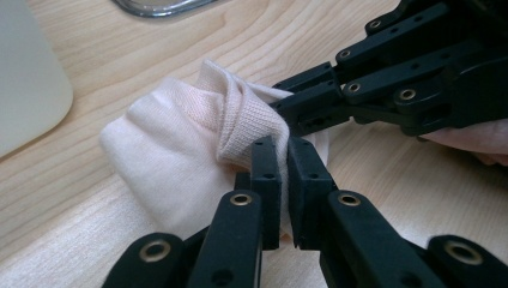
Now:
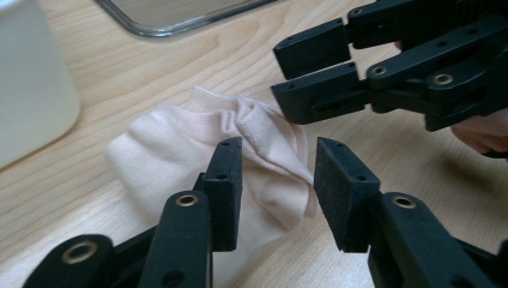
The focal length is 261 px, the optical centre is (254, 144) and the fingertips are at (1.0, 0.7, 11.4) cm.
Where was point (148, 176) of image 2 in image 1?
[149, 167]
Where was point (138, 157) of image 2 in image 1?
[138, 144]
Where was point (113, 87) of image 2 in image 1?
[109, 73]
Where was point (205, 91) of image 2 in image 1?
[215, 67]
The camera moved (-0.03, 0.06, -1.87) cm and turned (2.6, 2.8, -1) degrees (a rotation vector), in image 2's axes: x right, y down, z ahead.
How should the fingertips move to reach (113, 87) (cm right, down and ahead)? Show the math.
In image 1: (109, 73)
Lens distortion: small
Without the rotation = (109, 73) rotated by (-2.6, -2.8, 1) degrees = (95, 81)
Parallax in x = 95 - 113 = -18 px
Pixels from centre = 95 - 254 = -159 px
Depth = (focal length * move right - pixels from centre * move ahead) / parallax = (261 * (-0.03) - (-159) * (-1.87)) / (-18) = (-7.83 - 297.33) / (-18) = -305.16 / (-18) = 17.0 cm
Right of the camera = (x - centre x) * depth / focal length = (113 - 254) * 17.0 / 261 = -9.2 cm
Down from the camera = (y - centre y) * depth / focal length = (87 - 144) * 17.0 / 261 = -3.7 cm
Offset = (right, down, depth) - fingertips = (-9.2, -3.7, 17.0) - (1.0, 0.7, 11.4) = (-10.2, -4.4, 5.6) cm
Between the fingers? no
